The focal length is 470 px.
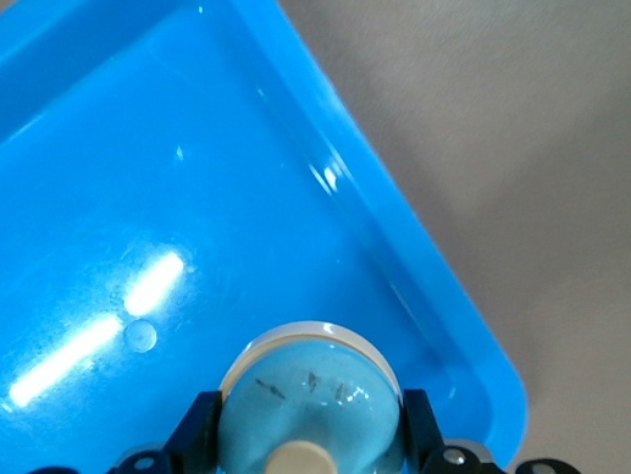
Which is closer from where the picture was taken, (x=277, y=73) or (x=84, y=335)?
(x=277, y=73)

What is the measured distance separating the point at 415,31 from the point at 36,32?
15.0 cm

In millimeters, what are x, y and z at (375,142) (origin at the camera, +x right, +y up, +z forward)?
(27, 42, 209)

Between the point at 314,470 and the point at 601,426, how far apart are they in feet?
0.562

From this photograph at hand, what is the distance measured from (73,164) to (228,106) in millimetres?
75

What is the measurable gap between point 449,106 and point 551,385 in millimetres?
139

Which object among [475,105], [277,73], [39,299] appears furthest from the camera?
[39,299]

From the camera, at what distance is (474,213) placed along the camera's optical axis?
21.0 cm

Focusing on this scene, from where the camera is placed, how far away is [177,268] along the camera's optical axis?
0.219m

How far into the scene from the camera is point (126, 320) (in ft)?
0.736

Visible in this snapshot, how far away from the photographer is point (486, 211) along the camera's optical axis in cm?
20.9

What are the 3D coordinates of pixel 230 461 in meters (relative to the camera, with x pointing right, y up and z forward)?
(-0.024, -0.063, 0.134)

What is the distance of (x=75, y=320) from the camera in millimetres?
226

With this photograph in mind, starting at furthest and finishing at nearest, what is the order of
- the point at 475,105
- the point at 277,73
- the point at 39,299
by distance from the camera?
the point at 39,299 > the point at 475,105 > the point at 277,73

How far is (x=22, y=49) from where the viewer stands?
0.609ft

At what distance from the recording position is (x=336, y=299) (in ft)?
0.707

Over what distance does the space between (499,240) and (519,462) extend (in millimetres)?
111

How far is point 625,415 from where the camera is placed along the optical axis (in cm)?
21.7

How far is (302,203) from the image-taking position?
21.1 centimetres

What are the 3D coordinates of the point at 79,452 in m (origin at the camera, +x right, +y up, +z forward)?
(-0.114, -0.105, 0.234)

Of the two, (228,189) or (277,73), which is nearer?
(277,73)

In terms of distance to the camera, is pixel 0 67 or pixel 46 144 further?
pixel 46 144
